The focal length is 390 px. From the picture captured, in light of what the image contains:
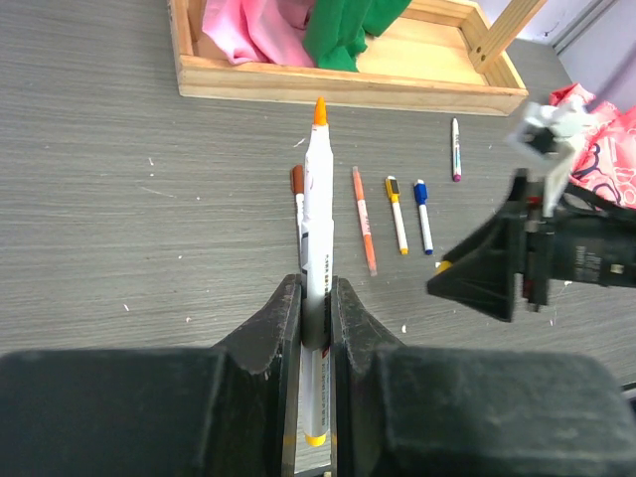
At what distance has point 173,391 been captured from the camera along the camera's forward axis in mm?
33

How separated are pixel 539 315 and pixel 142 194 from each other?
52.5 centimetres

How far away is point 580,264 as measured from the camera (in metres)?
0.282

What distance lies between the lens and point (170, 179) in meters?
0.431

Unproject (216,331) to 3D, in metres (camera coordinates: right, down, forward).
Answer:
(-0.100, 0.089, 0.379)

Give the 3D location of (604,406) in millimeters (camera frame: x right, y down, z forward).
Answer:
(24, 14, 32)

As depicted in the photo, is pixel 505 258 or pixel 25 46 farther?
pixel 25 46

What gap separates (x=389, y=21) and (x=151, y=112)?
0.404 m

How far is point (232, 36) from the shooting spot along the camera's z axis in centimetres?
44.1

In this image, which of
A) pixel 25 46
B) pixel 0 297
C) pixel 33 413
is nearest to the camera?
pixel 33 413

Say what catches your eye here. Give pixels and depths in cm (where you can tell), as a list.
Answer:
- yellow-ended pen (397,213): 51.0 cm
- white pen (316,199): 11.4 cm
- brown-ended pen (296,190)
- orange pen (365,222): 48.9 cm
- blue-ended pen (422,213): 52.4 cm

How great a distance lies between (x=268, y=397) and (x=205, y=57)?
50.2cm

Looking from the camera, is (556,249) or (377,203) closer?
(556,249)

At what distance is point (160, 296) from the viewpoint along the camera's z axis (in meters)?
0.375

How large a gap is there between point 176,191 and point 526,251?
34.7 centimetres

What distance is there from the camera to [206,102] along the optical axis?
49.1cm

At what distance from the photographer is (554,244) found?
0.288 meters

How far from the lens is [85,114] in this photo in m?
0.429
